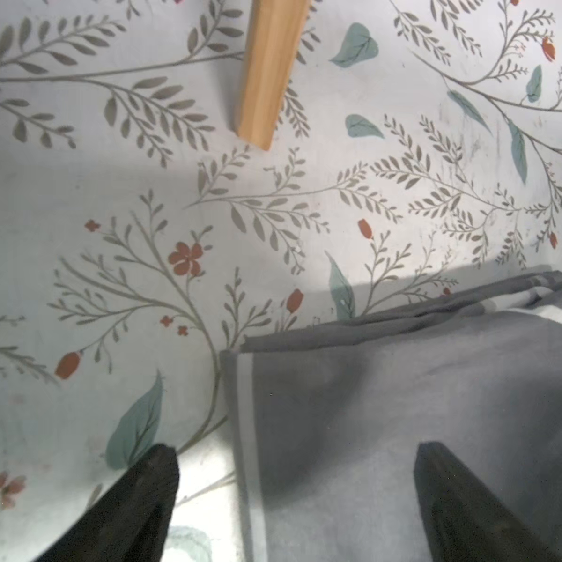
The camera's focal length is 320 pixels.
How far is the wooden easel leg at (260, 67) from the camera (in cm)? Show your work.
True size ≈ 1.5 cm
Edges: (244, 63), (290, 75)
Size in pixels = √((290 − 244)² + (75 − 63)²) = 48 px
Depth = focal length × true size ÷ size in pixels = 320 × 1.5 ÷ 48 = 10.0 cm
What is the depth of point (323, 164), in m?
0.148
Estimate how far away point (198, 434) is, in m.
0.119
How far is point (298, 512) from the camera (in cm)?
12.5
